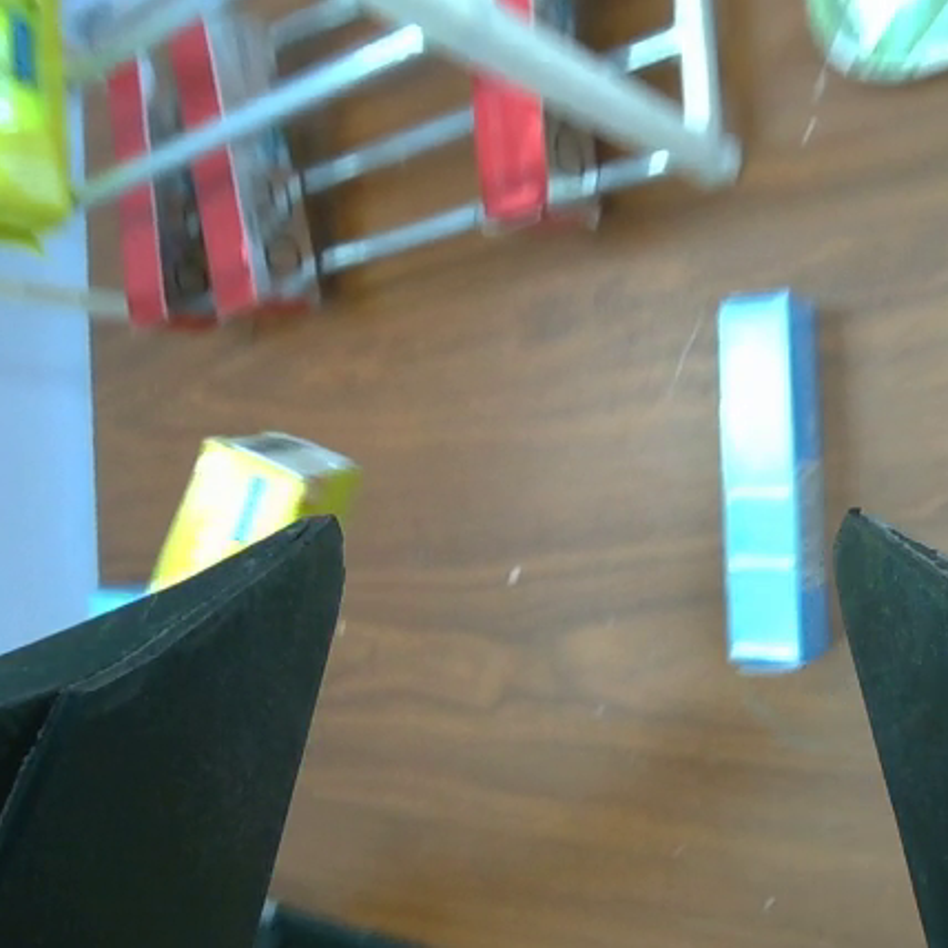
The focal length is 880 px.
If this photo were printed on thin paper, held up to a light and viewed from the back, on which side would the blue carton at pixel 769,426 be: right or left?
a: left
b: right
=> a
Would the blue carton at pixel 769,426 be right of centre in a horizontally flipped copy of this image?
a: yes
b: no
=> b
